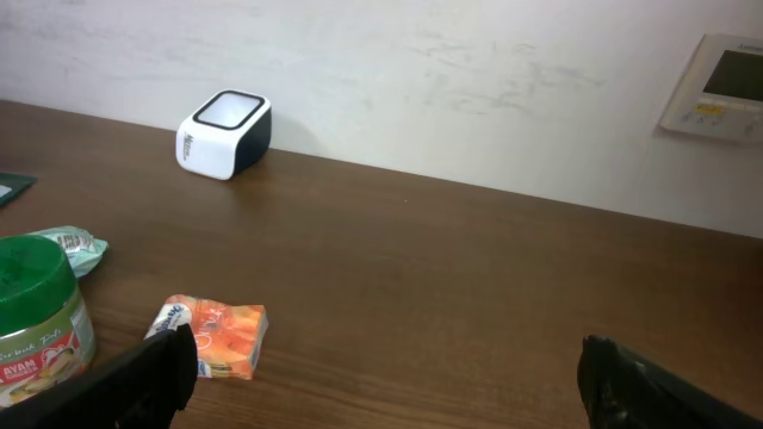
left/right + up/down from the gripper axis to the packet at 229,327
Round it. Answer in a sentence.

Move the gripper 0.11 m left and 0.12 m down.

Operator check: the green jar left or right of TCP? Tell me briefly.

Hmm, left.

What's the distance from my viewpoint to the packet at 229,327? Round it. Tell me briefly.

Approximately 0.28 m.

